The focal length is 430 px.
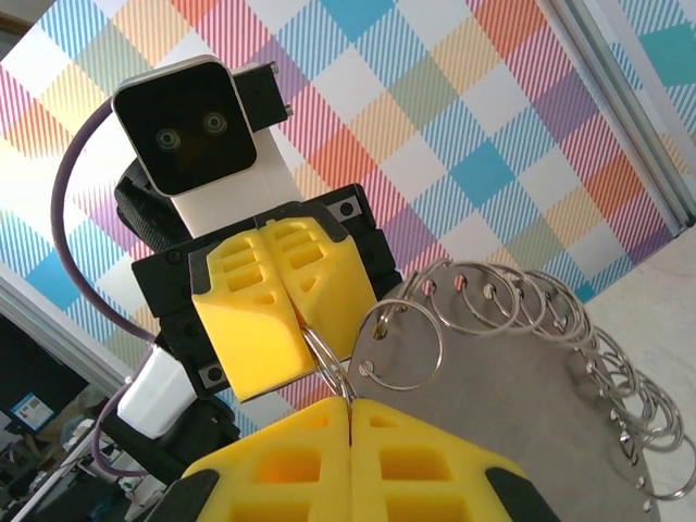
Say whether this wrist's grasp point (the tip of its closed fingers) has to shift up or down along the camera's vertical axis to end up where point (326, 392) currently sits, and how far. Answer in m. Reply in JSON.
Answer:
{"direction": "down", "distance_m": 0.225}

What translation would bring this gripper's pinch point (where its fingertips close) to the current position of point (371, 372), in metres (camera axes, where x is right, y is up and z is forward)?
(0.006, 0.005, 0.023)

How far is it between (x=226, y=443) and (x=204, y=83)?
45.6 centimetres

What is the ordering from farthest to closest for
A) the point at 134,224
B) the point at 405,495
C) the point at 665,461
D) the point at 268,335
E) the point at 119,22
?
the point at 119,22, the point at 665,461, the point at 134,224, the point at 268,335, the point at 405,495

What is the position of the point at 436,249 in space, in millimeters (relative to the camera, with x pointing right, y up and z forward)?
(171, 24, 782)

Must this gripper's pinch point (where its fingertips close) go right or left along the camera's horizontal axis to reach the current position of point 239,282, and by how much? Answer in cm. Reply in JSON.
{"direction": "left", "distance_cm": 3.2}

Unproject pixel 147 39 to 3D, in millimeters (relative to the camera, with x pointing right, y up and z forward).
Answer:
(-302, 344, 653)

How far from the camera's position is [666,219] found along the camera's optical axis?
0.791 metres

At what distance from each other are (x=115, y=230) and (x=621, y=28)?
33.92 inches

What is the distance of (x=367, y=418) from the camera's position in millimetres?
81

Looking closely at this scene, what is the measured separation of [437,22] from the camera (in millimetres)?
668

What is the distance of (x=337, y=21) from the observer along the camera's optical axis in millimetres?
660

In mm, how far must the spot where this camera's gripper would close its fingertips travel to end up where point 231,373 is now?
43

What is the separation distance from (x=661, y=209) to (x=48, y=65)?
42.31 inches

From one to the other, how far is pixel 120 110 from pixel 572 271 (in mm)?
849

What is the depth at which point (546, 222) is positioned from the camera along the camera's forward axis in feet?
2.561

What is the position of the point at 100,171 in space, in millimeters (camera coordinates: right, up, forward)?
(-405, 153, 709)

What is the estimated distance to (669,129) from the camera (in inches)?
26.78

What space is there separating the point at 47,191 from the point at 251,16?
447mm

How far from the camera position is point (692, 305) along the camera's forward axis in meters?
0.621

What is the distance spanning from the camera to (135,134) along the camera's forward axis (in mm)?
151

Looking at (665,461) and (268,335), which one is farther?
(665,461)

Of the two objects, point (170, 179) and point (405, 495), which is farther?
point (170, 179)

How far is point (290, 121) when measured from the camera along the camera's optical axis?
701 millimetres

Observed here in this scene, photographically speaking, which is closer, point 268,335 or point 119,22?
point 268,335

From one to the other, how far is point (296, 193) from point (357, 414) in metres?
0.123

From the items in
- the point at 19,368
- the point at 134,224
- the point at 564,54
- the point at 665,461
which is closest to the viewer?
the point at 134,224
